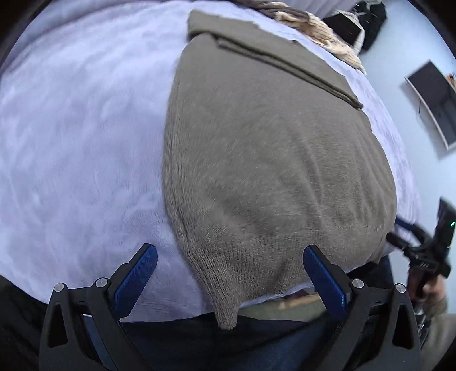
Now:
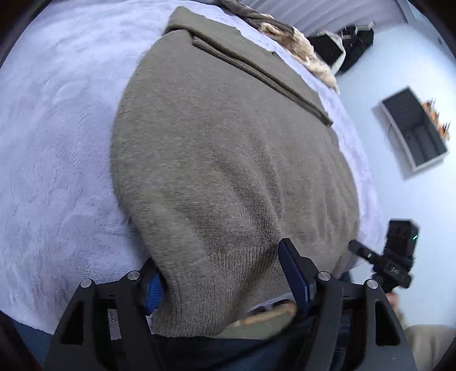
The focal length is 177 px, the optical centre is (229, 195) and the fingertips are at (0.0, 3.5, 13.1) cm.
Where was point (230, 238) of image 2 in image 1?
[278, 222]
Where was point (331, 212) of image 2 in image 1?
[367, 195]
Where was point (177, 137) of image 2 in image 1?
[223, 139]
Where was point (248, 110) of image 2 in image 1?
[281, 104]
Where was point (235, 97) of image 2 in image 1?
[268, 93]
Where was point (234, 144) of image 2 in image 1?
[274, 139]
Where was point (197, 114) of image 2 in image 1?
[238, 116]
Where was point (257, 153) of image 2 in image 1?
[296, 145]
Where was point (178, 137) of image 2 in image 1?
[224, 139]
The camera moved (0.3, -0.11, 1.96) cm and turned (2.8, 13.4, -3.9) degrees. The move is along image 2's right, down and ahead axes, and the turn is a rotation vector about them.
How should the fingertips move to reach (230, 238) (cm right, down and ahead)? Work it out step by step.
Same point in image 1: (278, 222)
Lens distortion: small
Without the rotation = (278, 222) rotated by (-2.8, -13.4, 3.9) degrees = (234, 232)
Parallax in y = 232 - 238 = -6 px, too small to triangulate
Depth: about 10.8 cm
Right of the camera = (x - centre x) * depth / focal length = (230 - 229) * 10.8 / 177 = 0.1 cm
Down from the camera = (y - centre y) * depth / focal length = (238 - 195) * 10.8 / 177 = 2.6 cm
From the fingertips = (right, down, depth) - fingertips = (0.1, 2.6, 10.8) - (0.0, 3.5, 13.1) = (0.1, -0.9, -2.3) cm
Would the fingertips close on that exact spot? maybe
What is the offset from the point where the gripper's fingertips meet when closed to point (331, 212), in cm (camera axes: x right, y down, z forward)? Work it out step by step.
Same point in image 1: (367, 195)
Lens distortion: too large to triangulate
Depth: about 20.7 cm
Right of the camera: about 13.5 cm
Down from the camera: about 2.3 cm
From the fingertips = (right, down, depth) - fingertips = (13.5, 2.3, 20.7) - (0.0, 3.5, 13.1) = (13.5, -1.2, 7.6) cm
Would the fingertips close on that exact spot? no
